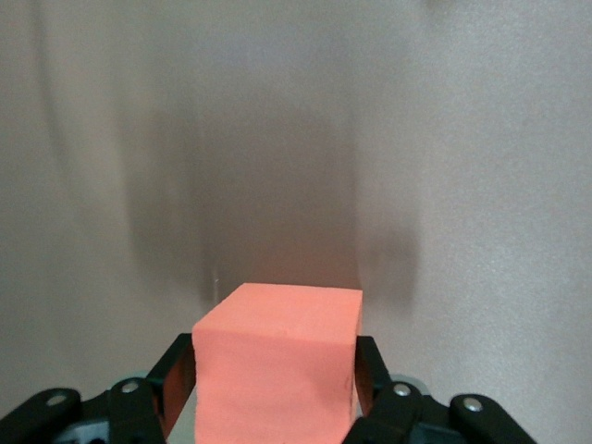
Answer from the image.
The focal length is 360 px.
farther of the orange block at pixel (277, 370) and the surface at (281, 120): The surface at (281, 120)
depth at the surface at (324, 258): 0.18 meters
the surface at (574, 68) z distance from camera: 0.14 meters
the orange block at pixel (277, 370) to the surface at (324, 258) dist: 0.06 meters
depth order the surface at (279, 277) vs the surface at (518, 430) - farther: The surface at (279, 277)
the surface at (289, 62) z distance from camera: 0.17 meters
